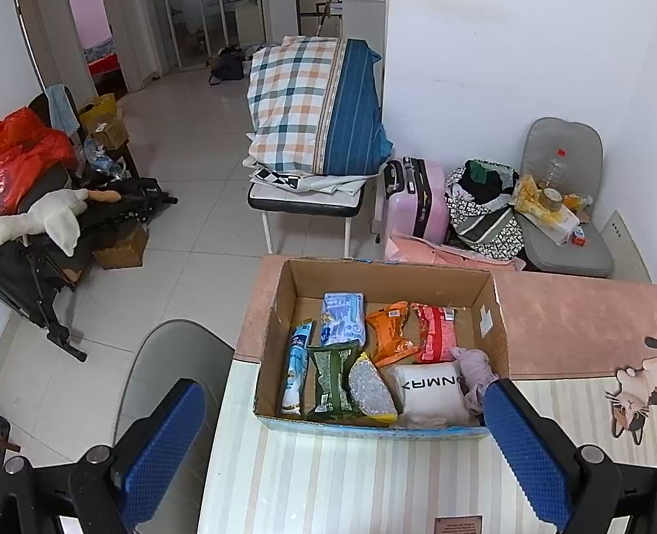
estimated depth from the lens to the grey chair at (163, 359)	436 mm
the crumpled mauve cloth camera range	420 mm
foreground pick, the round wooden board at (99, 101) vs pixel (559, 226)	No round wooden board visible
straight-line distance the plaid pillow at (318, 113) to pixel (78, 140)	1571 mm
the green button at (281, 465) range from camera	Not found
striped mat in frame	Yes
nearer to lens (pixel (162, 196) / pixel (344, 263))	Pixel (344, 263)
